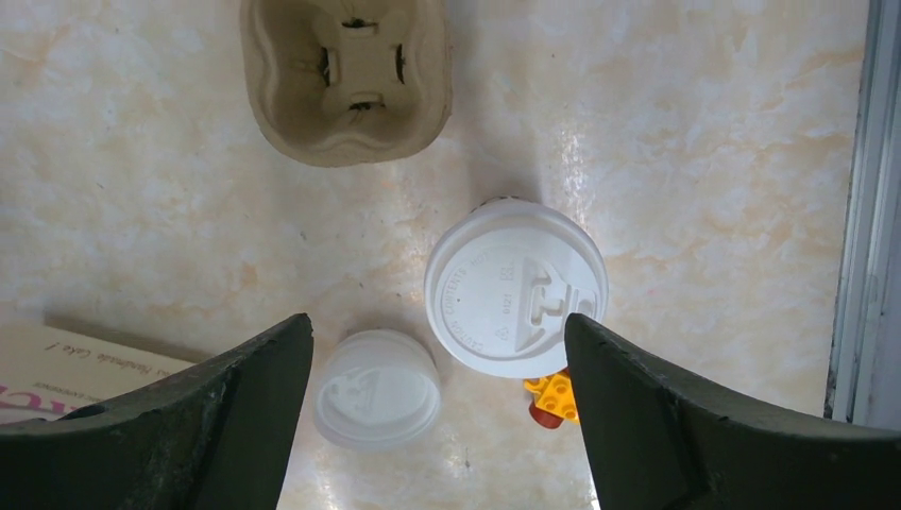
Q: How far is the lid @ <379, 390> from the end effector fingertips? (in inches)
A: 8.4
